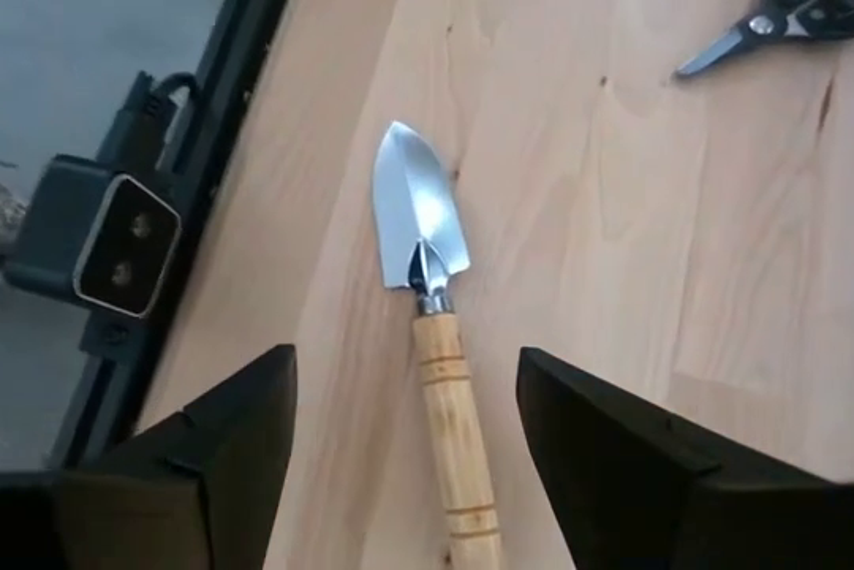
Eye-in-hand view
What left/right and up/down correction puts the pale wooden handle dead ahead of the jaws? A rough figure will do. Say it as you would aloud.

right two centimetres / down six centimetres

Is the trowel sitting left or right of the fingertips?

right

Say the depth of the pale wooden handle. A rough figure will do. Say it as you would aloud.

seventeen centimetres

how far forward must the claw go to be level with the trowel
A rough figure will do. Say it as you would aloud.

nine centimetres

